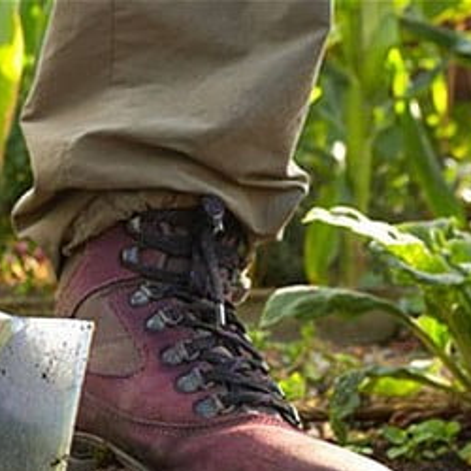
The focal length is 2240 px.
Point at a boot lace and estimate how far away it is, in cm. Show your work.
Pixel: (202, 308)
Endpoints: (162, 211), (247, 409)
Span in the image = sqrt((247 - 162)**2 + (409 - 211)**2) = 215 px
Actual span ~ 13.0 cm
Depth = focal length * actual span / span in the image = 2240 * 13.0 / 215 = 135.4 cm
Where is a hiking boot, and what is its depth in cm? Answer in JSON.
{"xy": [215, 398], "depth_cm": 131.6}
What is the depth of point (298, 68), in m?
1.38
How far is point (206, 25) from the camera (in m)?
1.37
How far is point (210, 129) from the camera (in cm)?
136.5
